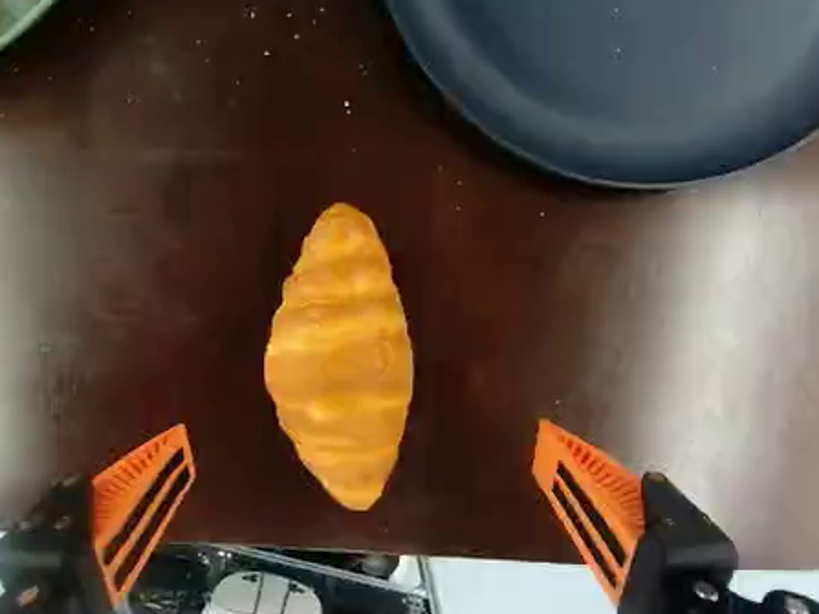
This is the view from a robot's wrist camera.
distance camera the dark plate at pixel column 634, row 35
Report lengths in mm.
198 millimeters

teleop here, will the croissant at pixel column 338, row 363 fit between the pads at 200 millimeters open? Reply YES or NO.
YES

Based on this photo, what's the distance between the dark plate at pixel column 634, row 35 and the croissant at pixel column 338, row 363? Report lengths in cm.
20.3 centimeters

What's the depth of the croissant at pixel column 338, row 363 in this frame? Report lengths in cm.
18.2 centimeters

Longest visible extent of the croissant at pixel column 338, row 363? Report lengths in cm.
13.7 centimeters

